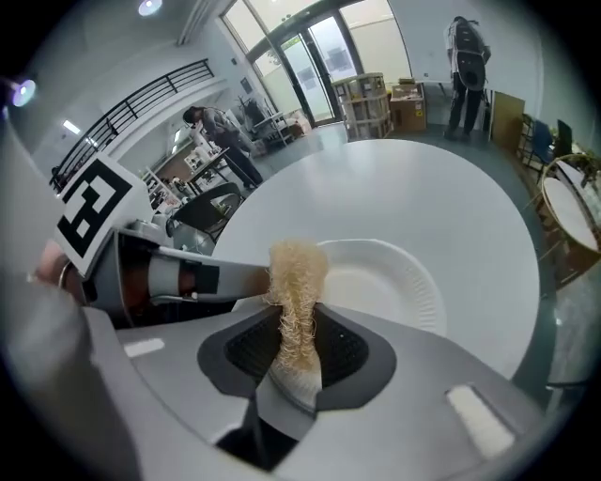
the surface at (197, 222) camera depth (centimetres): 91
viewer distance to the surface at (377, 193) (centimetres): 19
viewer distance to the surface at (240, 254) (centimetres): 24
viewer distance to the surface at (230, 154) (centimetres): 185
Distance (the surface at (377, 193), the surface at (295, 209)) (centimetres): 14
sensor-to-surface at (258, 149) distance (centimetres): 370
